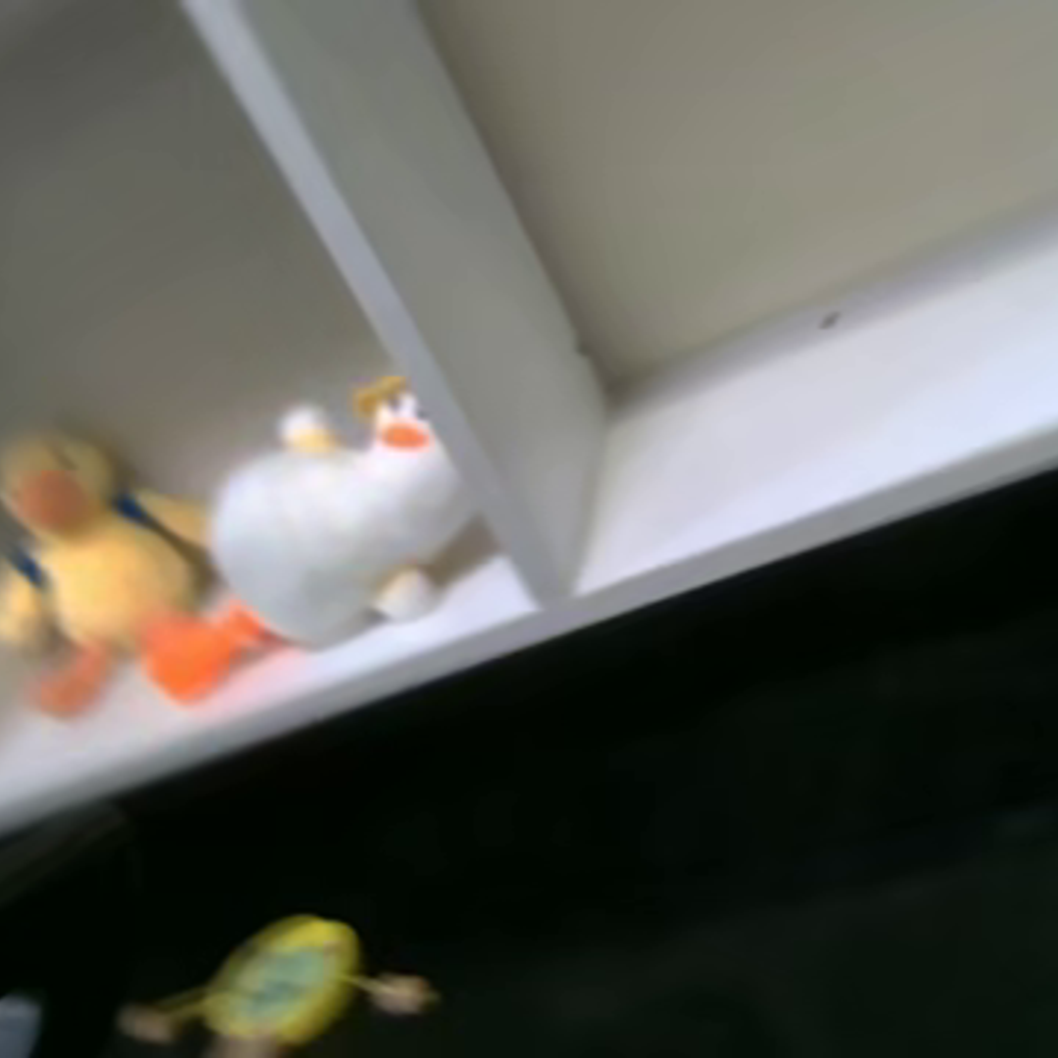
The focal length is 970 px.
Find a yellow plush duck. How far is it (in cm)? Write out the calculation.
Position in the image: (98, 577)
Edges: (92, 702), (101, 452)
Apparent span = √((101 - 92)² + (702 - 452)²) = 250 px
Real span ≈ 12.3 cm
Distance = focal length × real span / apparent span = 970 × 12.3 / 250 = 47.7 cm
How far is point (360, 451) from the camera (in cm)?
36.5
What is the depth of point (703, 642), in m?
0.42
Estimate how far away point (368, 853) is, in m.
0.41
